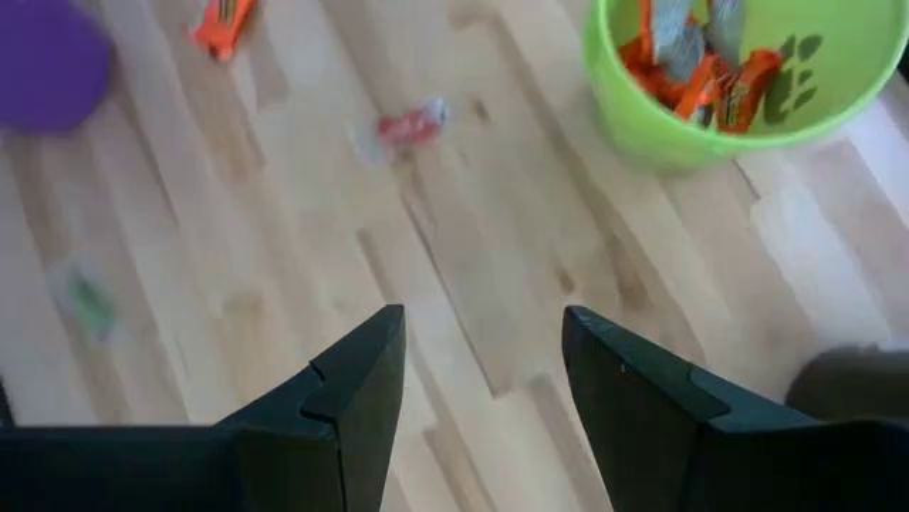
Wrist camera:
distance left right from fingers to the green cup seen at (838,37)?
204 mm to the right
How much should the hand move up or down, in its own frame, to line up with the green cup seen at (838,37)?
80 mm up
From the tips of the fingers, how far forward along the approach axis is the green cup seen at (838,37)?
186 mm
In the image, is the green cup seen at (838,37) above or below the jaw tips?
above
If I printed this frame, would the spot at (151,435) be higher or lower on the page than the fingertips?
lower
